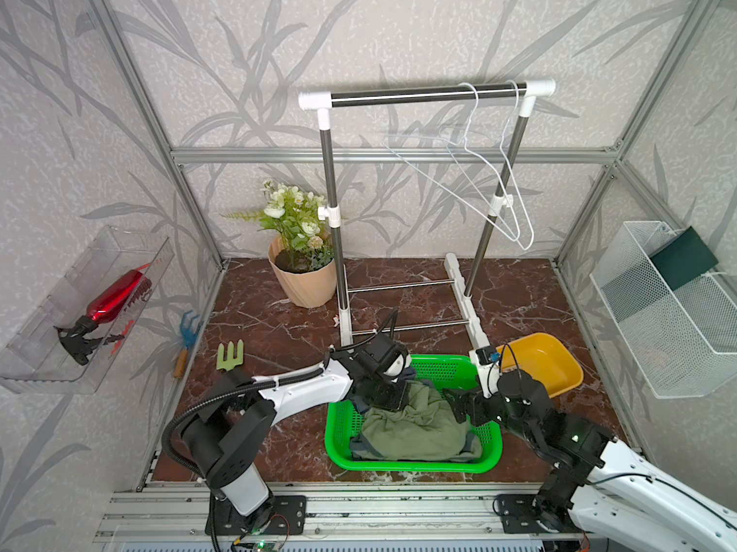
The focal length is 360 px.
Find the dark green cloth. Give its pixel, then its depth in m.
(674, 261), 0.748 m
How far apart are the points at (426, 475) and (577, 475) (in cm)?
35.3
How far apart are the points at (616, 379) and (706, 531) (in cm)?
62.3
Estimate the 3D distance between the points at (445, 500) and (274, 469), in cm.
38.5
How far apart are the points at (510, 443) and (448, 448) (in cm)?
19.3
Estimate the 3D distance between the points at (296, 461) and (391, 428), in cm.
23.9
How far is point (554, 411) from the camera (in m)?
0.578
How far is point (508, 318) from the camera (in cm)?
108.1
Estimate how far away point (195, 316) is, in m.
1.113
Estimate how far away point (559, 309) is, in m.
1.101
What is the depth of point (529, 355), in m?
0.969
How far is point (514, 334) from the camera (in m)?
1.047
